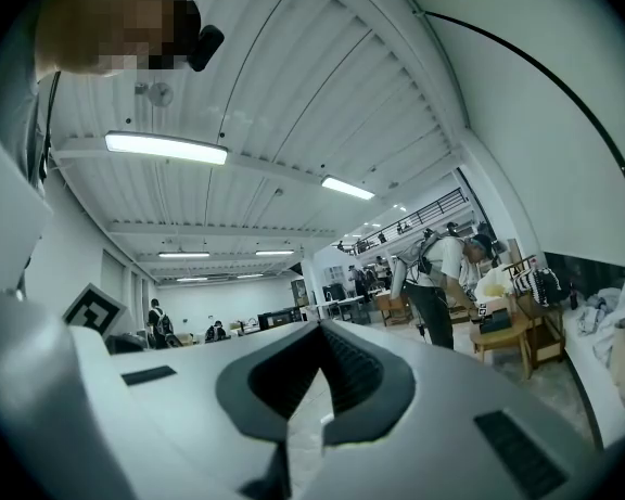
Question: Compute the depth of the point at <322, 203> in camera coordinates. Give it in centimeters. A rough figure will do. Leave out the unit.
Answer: 333

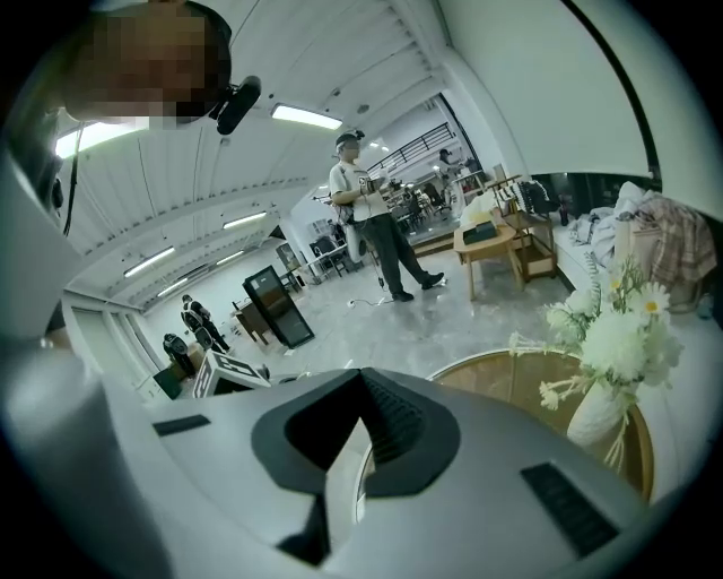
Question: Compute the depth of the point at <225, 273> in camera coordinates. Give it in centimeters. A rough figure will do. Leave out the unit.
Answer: 440

